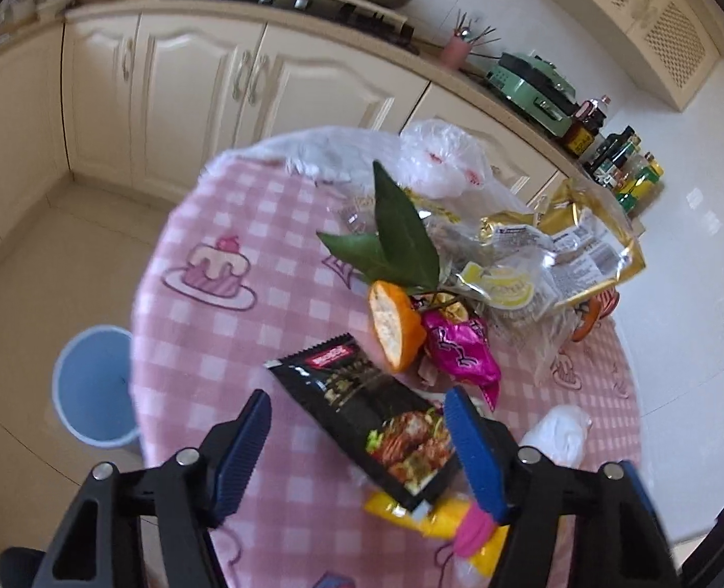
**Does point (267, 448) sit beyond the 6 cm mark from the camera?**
Yes.

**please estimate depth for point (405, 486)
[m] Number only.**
0.111

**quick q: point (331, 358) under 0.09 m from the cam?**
No.

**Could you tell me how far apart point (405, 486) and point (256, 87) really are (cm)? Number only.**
84.3

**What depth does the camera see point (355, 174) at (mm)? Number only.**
275

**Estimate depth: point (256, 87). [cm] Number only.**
63.3

